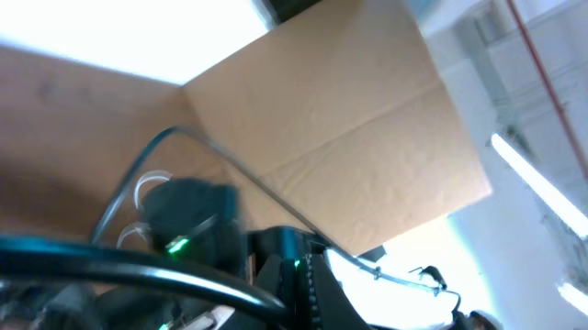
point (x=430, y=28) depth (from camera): 109.6 in.
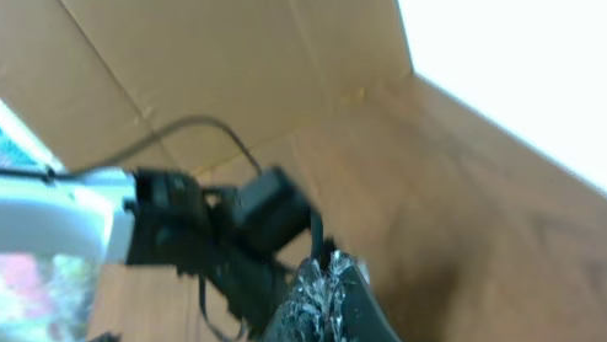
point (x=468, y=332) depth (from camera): 18.2 in.
